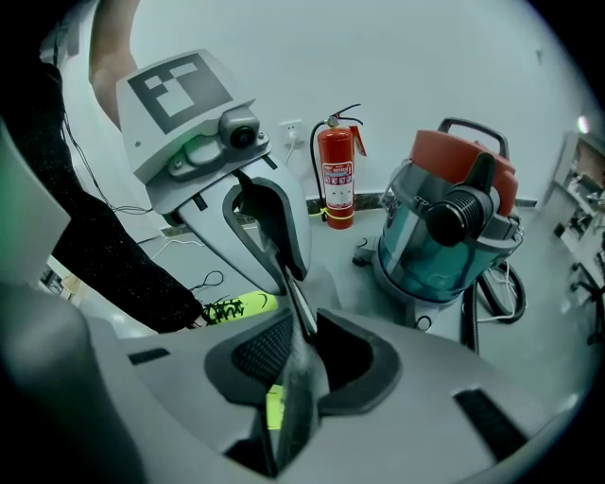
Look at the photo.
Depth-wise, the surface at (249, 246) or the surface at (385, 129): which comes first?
the surface at (249, 246)
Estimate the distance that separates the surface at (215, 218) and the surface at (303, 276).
92 millimetres
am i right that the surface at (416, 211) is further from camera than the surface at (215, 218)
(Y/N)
Y
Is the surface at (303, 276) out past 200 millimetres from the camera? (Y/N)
N
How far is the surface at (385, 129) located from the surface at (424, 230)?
484 millimetres
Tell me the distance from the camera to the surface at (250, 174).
115 millimetres
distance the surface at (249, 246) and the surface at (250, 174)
63 millimetres
